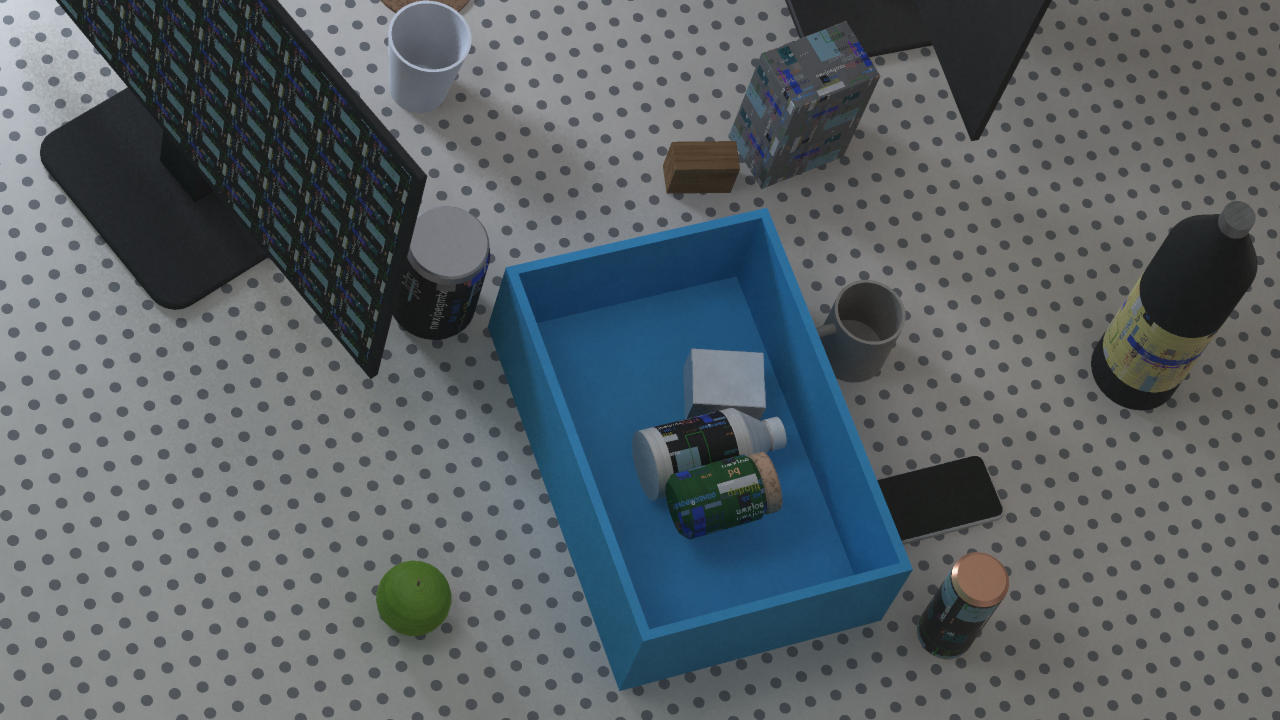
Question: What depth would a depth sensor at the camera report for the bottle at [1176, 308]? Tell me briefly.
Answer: The bottle at [1176, 308] appears at a camera distance of 10.4 feet.

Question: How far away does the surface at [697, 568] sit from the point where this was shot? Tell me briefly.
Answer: The surface at [697, 568] has a depth from the camera of 10.5 feet.

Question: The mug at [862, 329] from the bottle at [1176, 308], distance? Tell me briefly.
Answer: The 3D distance between the mug at [862, 329] and the bottle at [1176, 308] comes to 1.0 feet.

